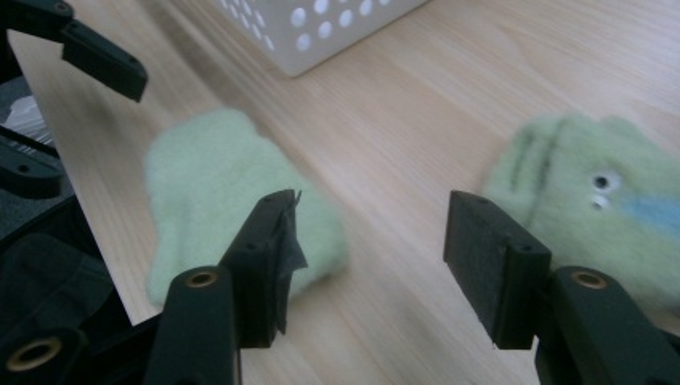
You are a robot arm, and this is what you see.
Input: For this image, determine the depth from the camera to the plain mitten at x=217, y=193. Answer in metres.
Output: 0.148
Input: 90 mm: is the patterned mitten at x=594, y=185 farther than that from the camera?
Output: yes
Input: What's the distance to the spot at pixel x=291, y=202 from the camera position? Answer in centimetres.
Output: 9.5
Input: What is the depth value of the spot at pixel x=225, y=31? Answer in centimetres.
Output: 24.1
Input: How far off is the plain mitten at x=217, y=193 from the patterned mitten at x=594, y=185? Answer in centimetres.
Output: 15.3
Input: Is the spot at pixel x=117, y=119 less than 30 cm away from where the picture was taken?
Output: yes
